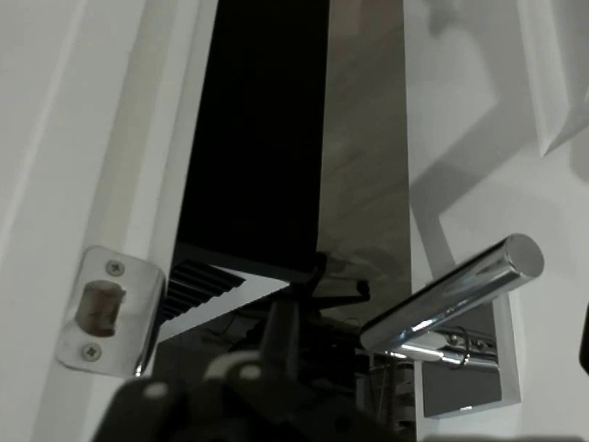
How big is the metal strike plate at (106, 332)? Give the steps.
Real size ≈ 5.8 cm
Edges: (97, 372), (129, 256)
Apparent size = √((129 − 97)² + (372 − 256)²) = 120 px
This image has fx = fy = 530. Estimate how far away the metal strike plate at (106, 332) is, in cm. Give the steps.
Distance from the camera = focal length × real size / apparent size = 530 × 5.8 / 120 = 25.6 cm
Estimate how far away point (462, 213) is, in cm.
33.9
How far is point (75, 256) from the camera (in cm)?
23.8
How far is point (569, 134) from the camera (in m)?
0.271
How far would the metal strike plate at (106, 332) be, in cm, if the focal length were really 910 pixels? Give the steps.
Distance from the camera = focal length × real size / apparent size = 910 × 5.8 / 120 = 44.0 cm
